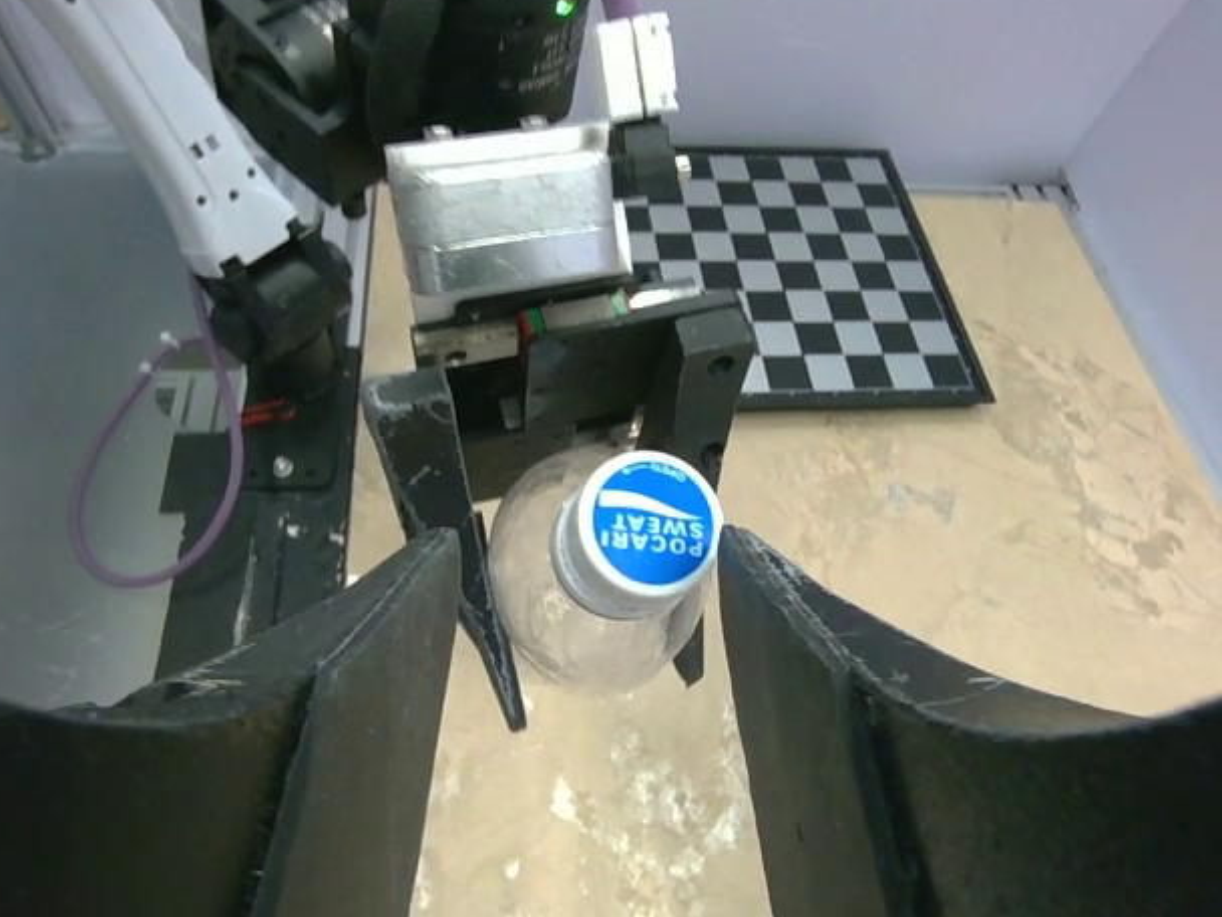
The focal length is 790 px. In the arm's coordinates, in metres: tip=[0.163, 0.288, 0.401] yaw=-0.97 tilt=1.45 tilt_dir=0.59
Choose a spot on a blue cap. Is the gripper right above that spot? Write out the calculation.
Blue cap: pixel (638, 533)
Going straight down, the gripper lands at: (587, 543)
Gap right in the image ~ 0.009 m
Gap up in the image ~ 0.001 m
Image right, in the arm's axes = (cos(yaw), sin(yaw)) = (cos(-0.97), sin(-0.97)) = (0.565, -0.825)
Image up, in the arm's axes = (-sin(yaw), cos(yaw)) = (0.825, 0.565)
Move = gap right * image right + gap up * image up = 0.009 * (0.565, -0.825) + 0.001 * (0.825, 0.565) = (0.006, -0.007) m
Goal = tip + move = (0.163, 0.288) + (0.006, -0.007) = (0.169, 0.281) m
Distance to move = sqrt(0.006**2 + (-0.007)**2) = 0.009 m
Lined up (within 0.02 m)? 0.009 < 0.02, so yes
